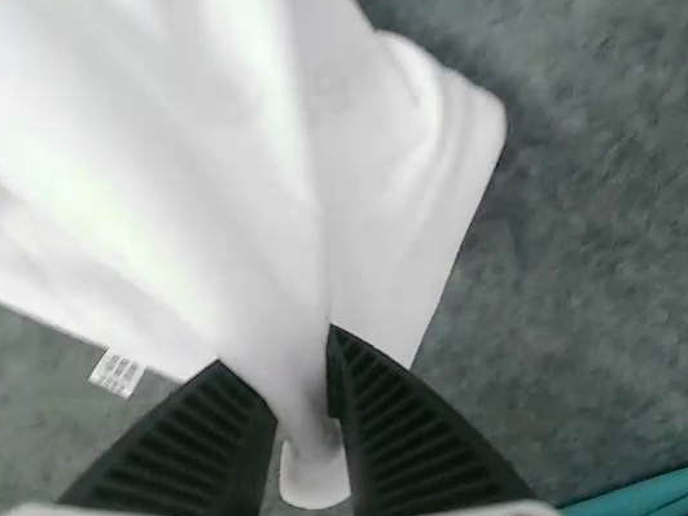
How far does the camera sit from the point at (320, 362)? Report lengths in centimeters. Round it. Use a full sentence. The point at (320, 362) lies at roughly 13 centimeters from the camera.
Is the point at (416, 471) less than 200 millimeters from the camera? Yep
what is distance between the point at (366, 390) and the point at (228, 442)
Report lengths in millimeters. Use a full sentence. The Euclidean distance from the point at (366, 390) to the point at (228, 442) measures 27 millimeters.
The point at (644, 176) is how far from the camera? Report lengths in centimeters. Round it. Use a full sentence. The camera sees the point at (644, 176) at a depth of 20 centimeters.
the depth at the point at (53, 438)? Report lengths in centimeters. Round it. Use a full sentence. The point at (53, 438) appears at a camera distance of 22 centimeters.
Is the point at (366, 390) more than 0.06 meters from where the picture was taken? Yep
